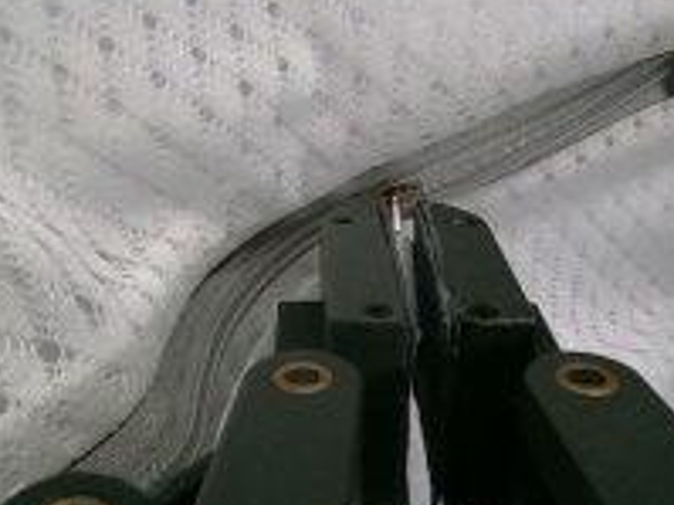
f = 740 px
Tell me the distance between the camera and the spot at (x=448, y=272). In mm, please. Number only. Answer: 90
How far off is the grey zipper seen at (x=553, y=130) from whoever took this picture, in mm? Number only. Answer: 159
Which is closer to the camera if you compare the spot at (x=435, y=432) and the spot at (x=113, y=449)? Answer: spot at (x=435, y=432)
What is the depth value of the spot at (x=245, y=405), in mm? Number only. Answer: 69
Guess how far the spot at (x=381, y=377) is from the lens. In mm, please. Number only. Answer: 82
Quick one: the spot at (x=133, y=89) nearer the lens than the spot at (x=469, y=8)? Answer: Yes
